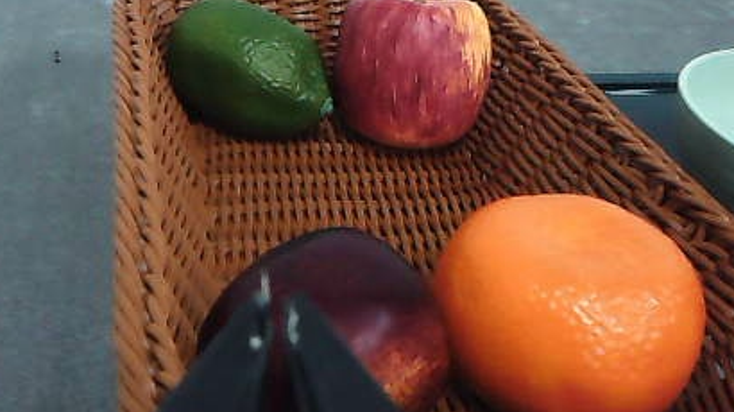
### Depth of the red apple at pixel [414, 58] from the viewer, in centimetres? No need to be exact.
The red apple at pixel [414, 58] sits about 34cm away.

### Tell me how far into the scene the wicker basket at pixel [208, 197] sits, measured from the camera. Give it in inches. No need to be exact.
The wicker basket at pixel [208, 197] sits about 13in away.

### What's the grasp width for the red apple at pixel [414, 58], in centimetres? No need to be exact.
Approximately 7cm.

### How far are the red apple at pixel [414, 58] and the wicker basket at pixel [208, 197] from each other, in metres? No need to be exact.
Roughly 0.10m in a straight line.

